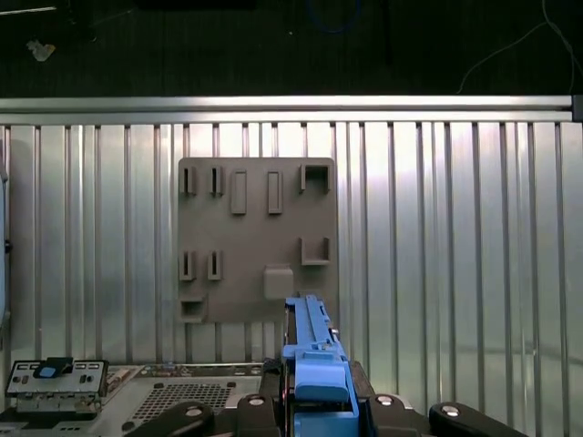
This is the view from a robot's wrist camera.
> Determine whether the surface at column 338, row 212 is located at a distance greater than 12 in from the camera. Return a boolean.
True
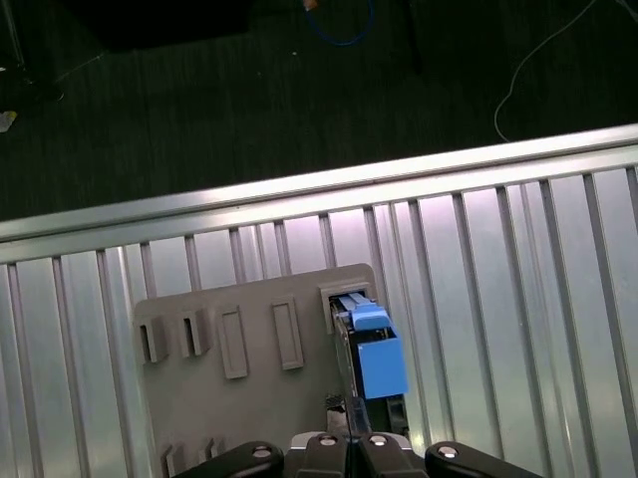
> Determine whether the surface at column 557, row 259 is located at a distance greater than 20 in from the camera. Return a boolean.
False
